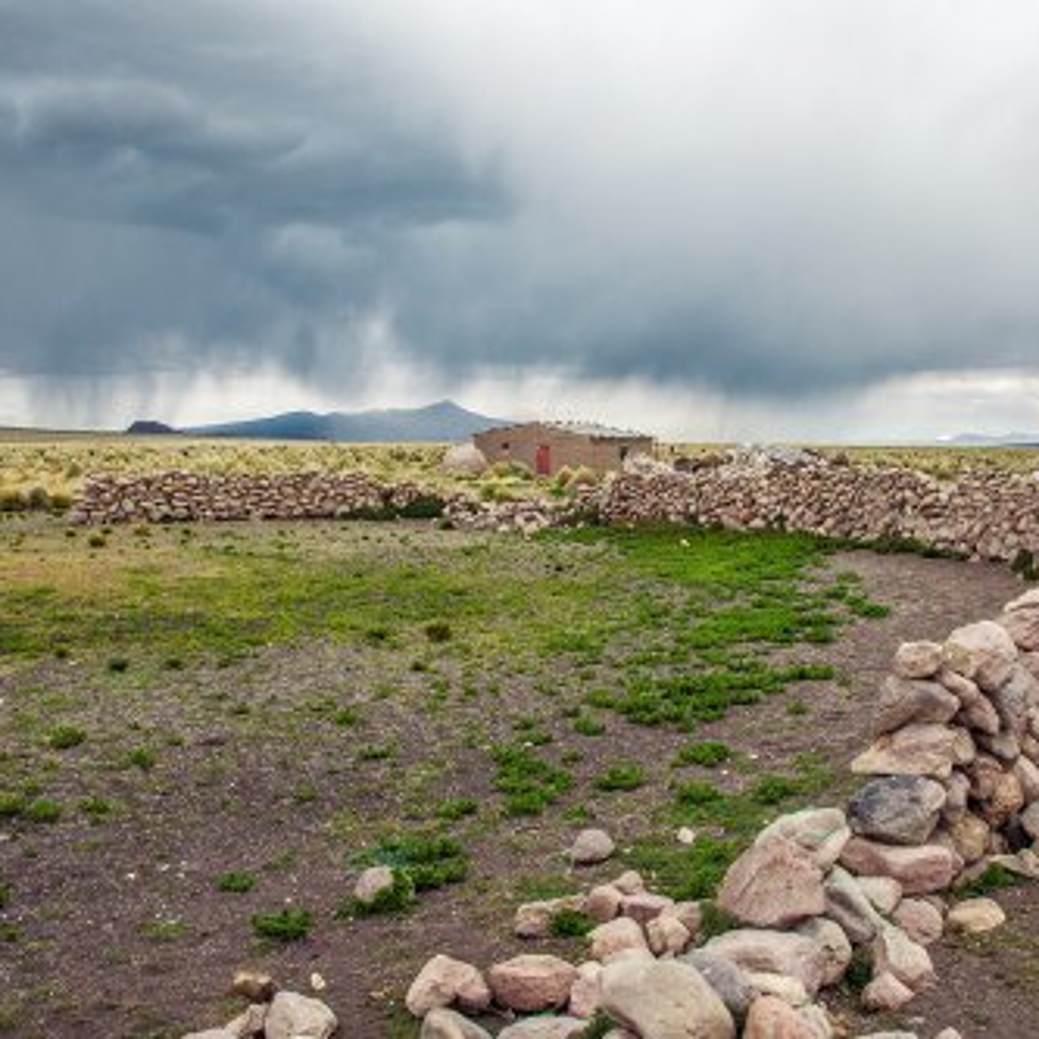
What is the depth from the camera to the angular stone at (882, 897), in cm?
781.1
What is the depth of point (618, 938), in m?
7.152
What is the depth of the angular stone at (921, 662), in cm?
943.0
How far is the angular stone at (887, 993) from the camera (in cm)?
682.0
